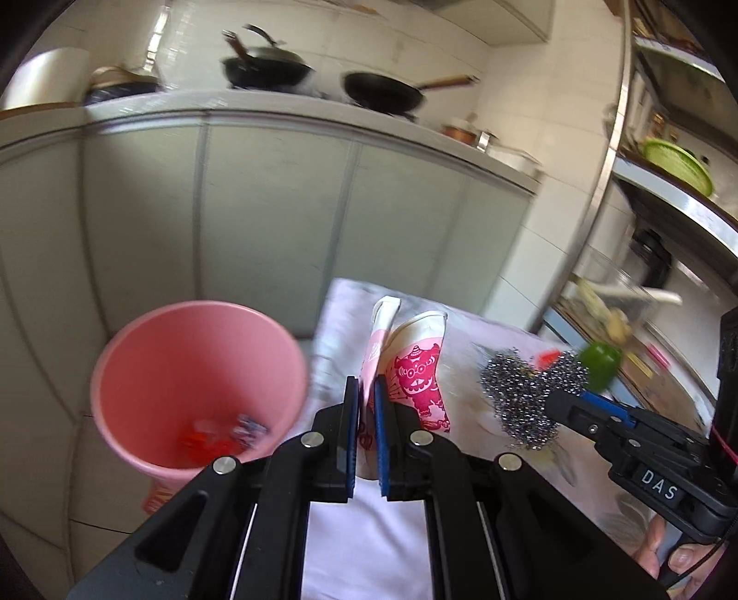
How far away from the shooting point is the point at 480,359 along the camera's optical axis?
375 millimetres

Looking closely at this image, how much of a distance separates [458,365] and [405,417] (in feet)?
0.939

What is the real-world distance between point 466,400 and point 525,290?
0.948 m

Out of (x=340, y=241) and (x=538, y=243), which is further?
(x=538, y=243)

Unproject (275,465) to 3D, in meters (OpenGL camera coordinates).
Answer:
(-0.025, -0.041, -0.066)

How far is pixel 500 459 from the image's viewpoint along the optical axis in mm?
66

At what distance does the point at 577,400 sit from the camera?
0.125 meters

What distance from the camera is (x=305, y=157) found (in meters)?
0.636

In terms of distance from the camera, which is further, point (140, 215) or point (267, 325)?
point (140, 215)

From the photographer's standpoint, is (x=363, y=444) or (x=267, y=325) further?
(x=267, y=325)

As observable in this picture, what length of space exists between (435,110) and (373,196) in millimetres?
850

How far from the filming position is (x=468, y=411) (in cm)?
29.2

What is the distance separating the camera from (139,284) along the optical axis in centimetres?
64.3

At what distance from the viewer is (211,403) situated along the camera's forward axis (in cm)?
37.4

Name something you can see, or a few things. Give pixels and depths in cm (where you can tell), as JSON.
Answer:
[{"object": "pink trash bucket", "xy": [199, 388], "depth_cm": 34.9}, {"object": "crumpled pink-and-white paper wrapper", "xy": [415, 364], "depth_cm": 13.5}, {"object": "metal shelf rack", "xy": [613, 139]}]

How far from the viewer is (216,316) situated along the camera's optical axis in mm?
320

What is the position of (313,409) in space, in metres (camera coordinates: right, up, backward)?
(-0.047, -0.084, -0.239)

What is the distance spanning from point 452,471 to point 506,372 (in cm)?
11.4
